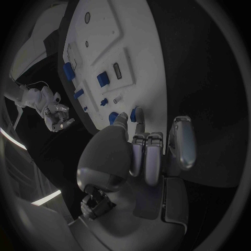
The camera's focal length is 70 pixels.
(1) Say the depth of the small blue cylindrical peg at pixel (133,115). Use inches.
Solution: About 5.3 inches from the camera.
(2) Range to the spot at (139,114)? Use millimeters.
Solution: Roughly 128 millimeters.
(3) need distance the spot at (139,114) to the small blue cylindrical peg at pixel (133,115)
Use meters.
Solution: Approximately 0.013 meters.
